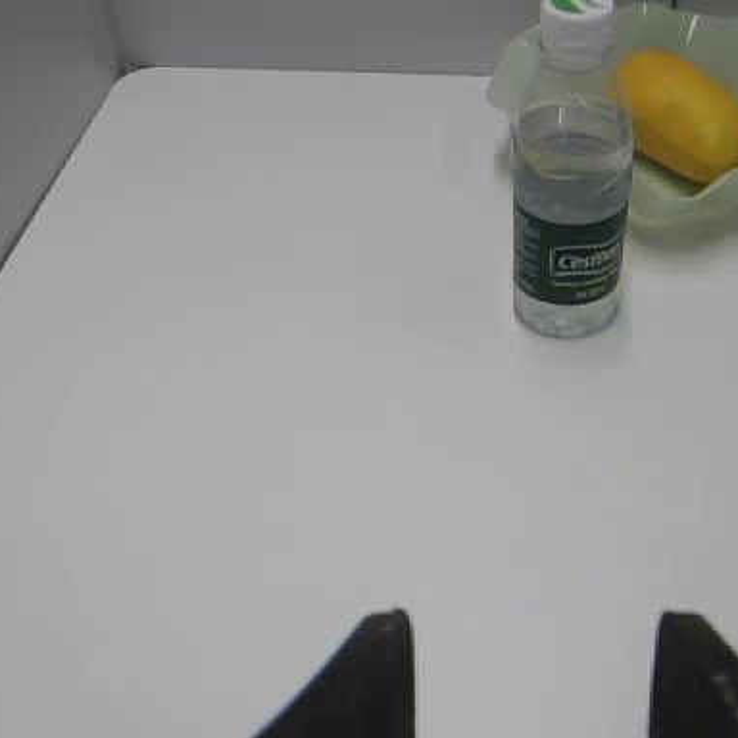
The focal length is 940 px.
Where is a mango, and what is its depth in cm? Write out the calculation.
Pixel: (681, 114)
Edges: (655, 160), (705, 74)
Span in pixels = sqrt((705 - 655)^2 + (160 - 74)^2) = 99 px
Physical span ≈ 5.9 cm
Distance from the camera = focal length * physical span / span in pixels = 940 * 5.9 / 99 = 56.0 cm
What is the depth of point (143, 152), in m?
0.62
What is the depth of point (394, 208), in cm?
58.9
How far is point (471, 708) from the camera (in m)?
0.37
